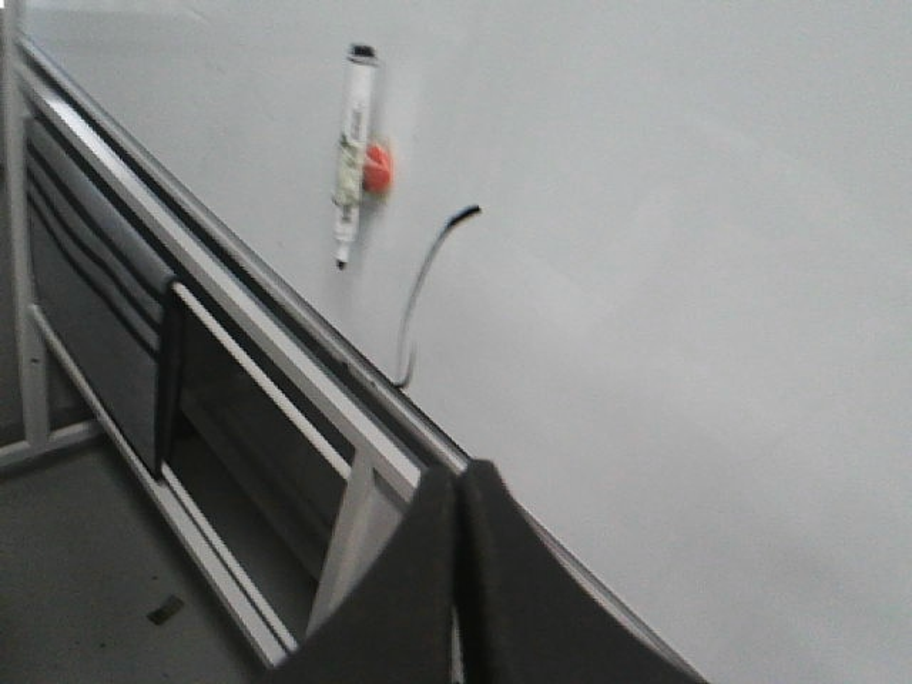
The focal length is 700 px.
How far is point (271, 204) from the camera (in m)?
0.517
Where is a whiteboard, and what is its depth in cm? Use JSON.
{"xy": [663, 328], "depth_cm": 31.3}
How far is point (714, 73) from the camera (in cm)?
27.2
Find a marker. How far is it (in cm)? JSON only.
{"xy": [362, 57], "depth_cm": 39.9}
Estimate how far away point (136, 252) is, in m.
0.706
